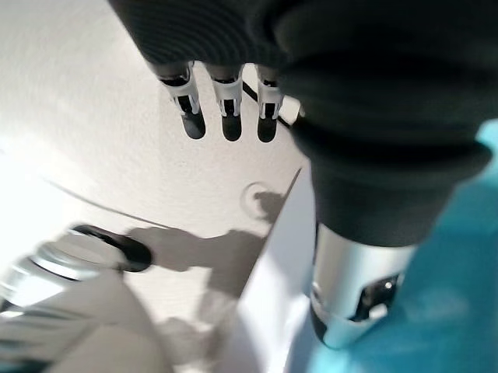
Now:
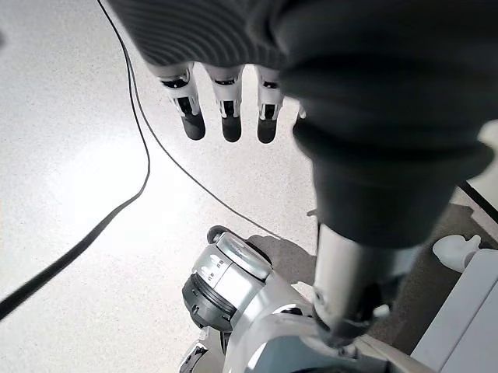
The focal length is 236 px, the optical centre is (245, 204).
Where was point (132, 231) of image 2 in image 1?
out of view
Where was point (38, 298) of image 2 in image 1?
out of view
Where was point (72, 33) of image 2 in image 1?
out of view
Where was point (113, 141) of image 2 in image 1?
out of view
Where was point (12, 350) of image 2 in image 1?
out of view
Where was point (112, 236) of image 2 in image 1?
out of view
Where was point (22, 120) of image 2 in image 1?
out of view
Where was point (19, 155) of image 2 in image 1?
out of view
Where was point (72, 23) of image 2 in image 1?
out of view
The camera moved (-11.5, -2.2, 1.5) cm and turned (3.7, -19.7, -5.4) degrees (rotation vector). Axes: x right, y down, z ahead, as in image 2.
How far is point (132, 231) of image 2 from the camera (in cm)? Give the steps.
Same point in image 1: out of view, so can't triangulate
Depth by eye ≈ 60.0 cm
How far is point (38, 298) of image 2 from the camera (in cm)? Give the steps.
Same point in image 1: out of view, so can't triangulate
Depth by eye ≈ 57.2 cm
